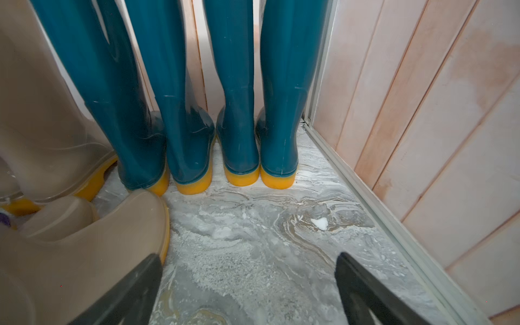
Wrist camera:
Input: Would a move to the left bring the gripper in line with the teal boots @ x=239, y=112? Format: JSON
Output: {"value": true}
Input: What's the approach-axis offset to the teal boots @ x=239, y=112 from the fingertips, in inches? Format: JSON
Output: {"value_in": 6.0}
